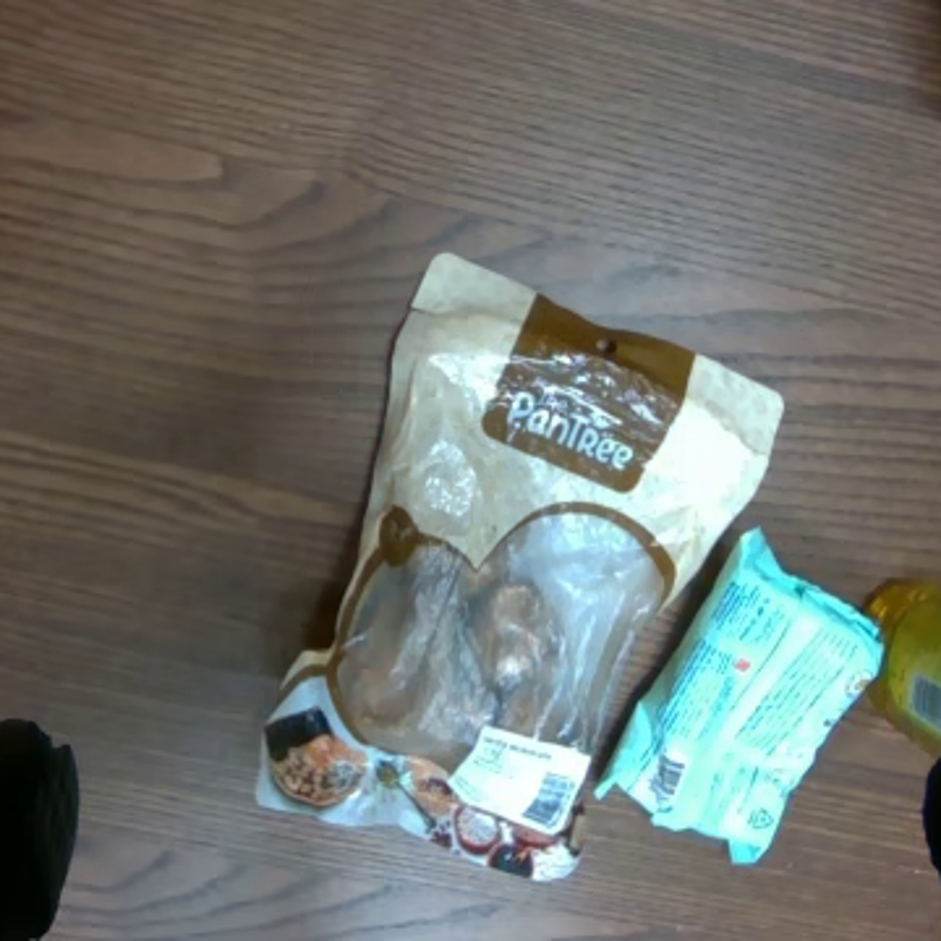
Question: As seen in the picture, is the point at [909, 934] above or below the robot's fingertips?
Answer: Below.

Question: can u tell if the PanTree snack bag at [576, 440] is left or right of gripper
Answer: Right.

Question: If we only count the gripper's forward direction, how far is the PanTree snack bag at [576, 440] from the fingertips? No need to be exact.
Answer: 233 mm.

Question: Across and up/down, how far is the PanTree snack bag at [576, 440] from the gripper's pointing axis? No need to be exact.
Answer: 40 mm to the right, 62 mm down.

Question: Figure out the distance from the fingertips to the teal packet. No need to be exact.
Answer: 272 mm.

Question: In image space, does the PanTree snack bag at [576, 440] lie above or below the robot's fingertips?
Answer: Above.

